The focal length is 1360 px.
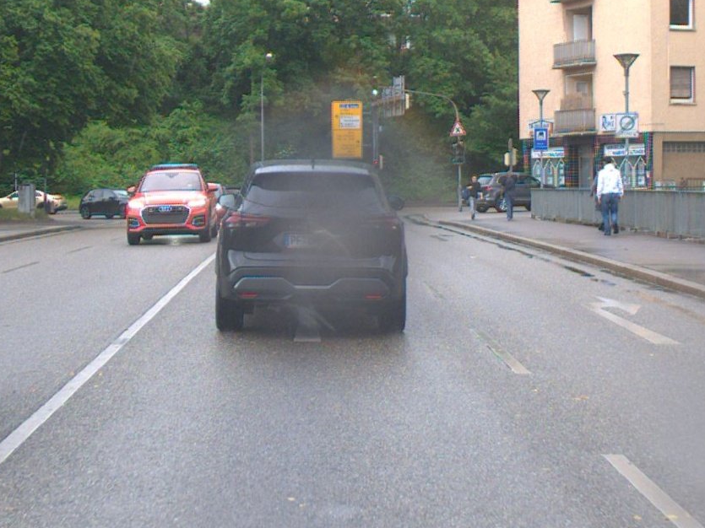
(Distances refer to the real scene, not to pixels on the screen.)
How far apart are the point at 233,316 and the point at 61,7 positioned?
46.9m

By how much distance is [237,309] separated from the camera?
12270 millimetres

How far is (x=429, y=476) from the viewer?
6874 mm

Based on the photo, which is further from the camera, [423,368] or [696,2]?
[696,2]

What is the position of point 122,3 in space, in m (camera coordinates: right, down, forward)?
(-10.07, -10.81, 58.78)

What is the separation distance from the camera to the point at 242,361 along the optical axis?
10.9m

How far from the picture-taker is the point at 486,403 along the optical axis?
8.91 m

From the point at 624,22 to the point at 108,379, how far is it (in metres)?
49.5

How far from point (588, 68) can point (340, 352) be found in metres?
49.4

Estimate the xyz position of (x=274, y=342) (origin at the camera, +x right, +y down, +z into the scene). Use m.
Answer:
(-0.69, 0.66, 12.14)

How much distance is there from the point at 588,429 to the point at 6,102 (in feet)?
167

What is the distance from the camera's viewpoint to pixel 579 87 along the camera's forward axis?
201ft

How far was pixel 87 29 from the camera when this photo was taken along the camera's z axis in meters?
52.2

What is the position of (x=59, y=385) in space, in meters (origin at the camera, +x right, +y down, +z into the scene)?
(-2.05, 0.81, 9.63)

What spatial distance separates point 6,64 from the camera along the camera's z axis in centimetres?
5215

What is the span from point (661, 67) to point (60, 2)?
2430 cm

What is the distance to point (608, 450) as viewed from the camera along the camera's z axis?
7487mm

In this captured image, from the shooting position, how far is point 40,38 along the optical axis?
52.4m

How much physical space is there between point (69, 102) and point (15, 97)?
2.87 metres
